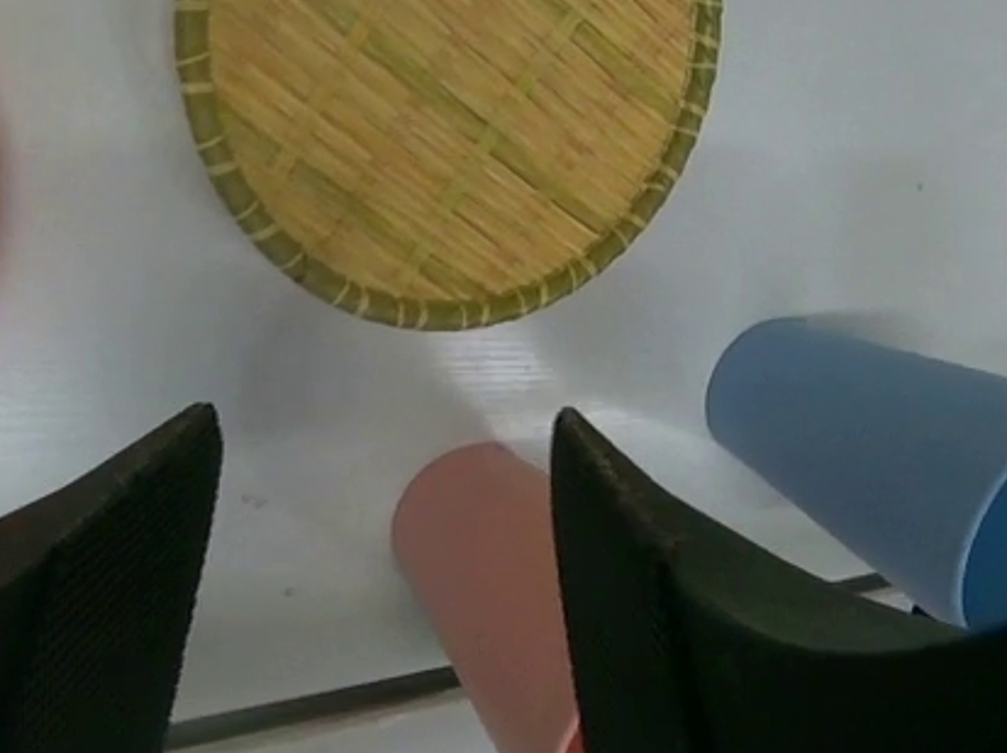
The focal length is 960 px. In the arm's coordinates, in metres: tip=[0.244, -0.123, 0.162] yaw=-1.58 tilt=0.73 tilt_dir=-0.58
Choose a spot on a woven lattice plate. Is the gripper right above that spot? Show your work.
Woven lattice plate: pixel (447, 30)
Where the gripper would land: (172, 239)
Error right in the image ≈ 0.084 m
Error up in the image ≈ 0.059 m
Image right, in the arm's axes = (cos(yaw), sin(yaw)) = (cos(-1.58), sin(-1.58)) = (-0.009, -1.000)
Image up, in the arm's axes = (-sin(yaw), cos(yaw)) = (1.000, -0.009)
Move = error right · image right + error up · image up = 0.084 · (-0.009, -1.000) + 0.059 · (1.000, -0.009) = (0.058, -0.085) m
New position = tip + move = (0.244, -0.123) + (0.058, -0.085) = (0.302, -0.208) m
Distance to move = √(0.058² + (-0.085)²) = 0.103 m
Lined up (within 0.02 m)? 0.103 ≥ 0.02, so no
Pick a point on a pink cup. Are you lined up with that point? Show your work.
Pink cup: pixel (474, 517)
Where the gripper would land: (172, 239)
Error right in the image ≈ 0.081 m
Error up in the image ≈ -0.090 m
Image right, in the arm's axes = (cos(yaw), sin(yaw)) = (cos(-1.58), sin(-1.58)) = (-0.009, -1.000)
Image up, in the arm's axes = (-sin(yaw), cos(yaw)) = (1.000, -0.009)
Move = error right · image right + error up · image up = 0.081 · (-0.009, -1.000) + (-0.090) · (1.000, -0.009) = (-0.091, -0.080) m
New position = tip + move = (0.244, -0.123) + (-0.091, -0.080) = (0.153, -0.203) m
Distance to move = √((-0.091)² + (-0.080)²) = 0.121 m
Lined up (within 0.02 m)? 0.121 ≥ 0.02, so no
